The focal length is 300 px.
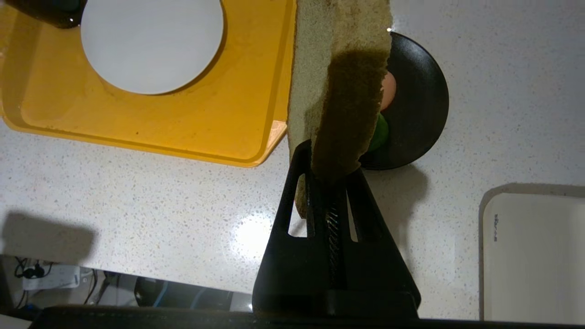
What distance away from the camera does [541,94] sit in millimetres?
429

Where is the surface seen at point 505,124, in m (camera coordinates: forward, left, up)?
(0.425, -0.310, 0.061)

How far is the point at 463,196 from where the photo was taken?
0.414 meters

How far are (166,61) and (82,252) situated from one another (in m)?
0.297

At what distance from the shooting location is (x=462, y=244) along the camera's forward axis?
1.337 ft

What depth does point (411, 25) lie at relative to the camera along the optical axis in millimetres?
441

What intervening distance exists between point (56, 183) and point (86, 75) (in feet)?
0.539

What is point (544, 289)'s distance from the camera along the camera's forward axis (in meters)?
0.314

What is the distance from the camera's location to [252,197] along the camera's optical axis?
1.365 ft

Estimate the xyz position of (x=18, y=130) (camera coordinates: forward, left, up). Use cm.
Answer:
(41.6, 39.3, 5.1)

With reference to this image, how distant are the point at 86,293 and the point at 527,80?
1625 mm

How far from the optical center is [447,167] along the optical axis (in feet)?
1.375

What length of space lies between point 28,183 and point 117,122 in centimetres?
15.3

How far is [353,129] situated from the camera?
0.265 feet

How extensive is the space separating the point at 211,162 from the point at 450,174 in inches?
13.46

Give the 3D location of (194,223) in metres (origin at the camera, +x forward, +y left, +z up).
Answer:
(0.413, 0.139, -0.080)

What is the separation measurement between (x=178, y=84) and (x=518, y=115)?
49.5 centimetres

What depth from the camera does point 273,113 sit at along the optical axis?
1.328 feet
